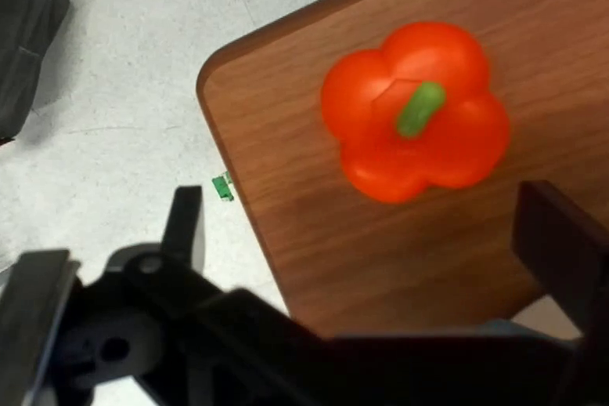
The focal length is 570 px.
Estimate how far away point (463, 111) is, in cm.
14.4
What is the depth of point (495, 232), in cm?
20.8
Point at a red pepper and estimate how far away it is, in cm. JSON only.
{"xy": [413, 114], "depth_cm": 13.9}
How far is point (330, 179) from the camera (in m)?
0.22
